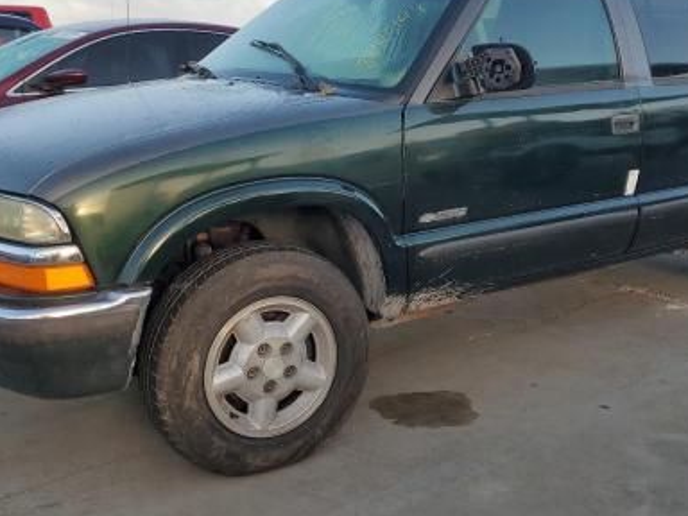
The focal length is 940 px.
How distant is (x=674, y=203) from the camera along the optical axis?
4.27 metres

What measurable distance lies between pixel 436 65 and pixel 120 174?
4.13ft

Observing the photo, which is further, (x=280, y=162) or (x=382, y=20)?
(x=382, y=20)

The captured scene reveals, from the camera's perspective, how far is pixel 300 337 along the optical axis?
3.19 meters

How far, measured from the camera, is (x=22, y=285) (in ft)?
9.45

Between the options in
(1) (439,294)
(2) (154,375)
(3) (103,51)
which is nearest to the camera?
(2) (154,375)

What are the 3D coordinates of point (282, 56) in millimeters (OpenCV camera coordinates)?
(-255, -833, 3874)

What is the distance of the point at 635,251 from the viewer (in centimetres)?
428

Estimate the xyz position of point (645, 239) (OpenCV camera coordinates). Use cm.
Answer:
(138, -9, 425)

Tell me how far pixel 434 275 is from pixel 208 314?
3.12 ft

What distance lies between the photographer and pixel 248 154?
3.06 metres

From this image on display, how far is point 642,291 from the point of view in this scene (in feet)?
17.6

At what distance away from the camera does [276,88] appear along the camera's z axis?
3624 millimetres

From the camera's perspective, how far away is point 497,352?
14.4 feet

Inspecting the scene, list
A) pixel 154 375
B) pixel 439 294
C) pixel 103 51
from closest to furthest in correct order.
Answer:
1. pixel 154 375
2. pixel 439 294
3. pixel 103 51

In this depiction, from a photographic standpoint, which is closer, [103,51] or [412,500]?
[412,500]

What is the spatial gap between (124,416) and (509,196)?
1722 millimetres

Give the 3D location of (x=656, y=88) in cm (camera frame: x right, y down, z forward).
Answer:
(141, -76, 413)

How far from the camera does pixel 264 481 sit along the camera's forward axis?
3.19 meters

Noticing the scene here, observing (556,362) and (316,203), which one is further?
(556,362)

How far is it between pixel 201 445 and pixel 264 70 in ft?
5.25

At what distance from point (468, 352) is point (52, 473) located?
1.93 meters

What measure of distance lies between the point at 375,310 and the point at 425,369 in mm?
774
